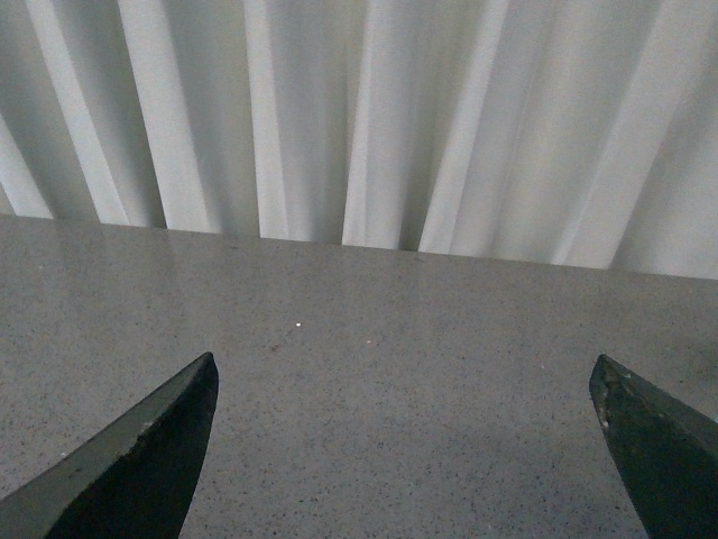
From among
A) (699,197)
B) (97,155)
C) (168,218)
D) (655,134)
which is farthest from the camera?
(168,218)

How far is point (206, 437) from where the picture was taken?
0.309 feet

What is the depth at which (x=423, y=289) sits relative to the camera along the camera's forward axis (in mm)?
609

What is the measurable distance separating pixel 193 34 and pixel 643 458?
0.628 metres

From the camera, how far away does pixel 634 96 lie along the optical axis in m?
0.515

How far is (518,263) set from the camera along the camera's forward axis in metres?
0.675

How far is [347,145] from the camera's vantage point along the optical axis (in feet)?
2.072

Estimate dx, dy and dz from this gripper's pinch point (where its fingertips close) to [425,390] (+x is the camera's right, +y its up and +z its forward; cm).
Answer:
(5.9, -9.3, 34.9)

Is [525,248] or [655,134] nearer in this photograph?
[655,134]

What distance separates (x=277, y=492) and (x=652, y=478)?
32.4cm

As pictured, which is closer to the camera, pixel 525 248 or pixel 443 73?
pixel 443 73

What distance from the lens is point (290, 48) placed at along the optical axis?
20.91 inches

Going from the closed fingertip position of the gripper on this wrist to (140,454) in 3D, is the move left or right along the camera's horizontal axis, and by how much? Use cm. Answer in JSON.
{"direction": "left", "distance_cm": 4.3}

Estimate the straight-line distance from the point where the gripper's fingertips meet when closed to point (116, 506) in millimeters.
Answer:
59

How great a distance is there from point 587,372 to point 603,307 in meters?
0.144

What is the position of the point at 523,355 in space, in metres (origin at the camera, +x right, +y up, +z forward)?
(0.183, -0.088, 0.497)

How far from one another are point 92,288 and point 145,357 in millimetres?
179

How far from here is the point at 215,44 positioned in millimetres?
564

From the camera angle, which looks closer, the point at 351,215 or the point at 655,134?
the point at 655,134

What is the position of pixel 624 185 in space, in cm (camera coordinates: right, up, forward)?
(34.7, 11.8, 57.9)

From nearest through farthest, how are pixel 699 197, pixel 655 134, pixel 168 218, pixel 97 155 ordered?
1. pixel 655 134
2. pixel 699 197
3. pixel 97 155
4. pixel 168 218

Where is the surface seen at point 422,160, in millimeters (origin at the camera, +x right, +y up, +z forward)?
(90, 163, 629)

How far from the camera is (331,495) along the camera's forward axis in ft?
1.151

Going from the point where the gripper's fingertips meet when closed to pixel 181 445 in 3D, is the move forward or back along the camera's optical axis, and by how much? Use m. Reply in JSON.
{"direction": "back", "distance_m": 0.019}

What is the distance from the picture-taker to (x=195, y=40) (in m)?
0.555

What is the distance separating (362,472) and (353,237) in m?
0.390

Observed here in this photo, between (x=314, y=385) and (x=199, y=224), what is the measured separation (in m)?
0.384
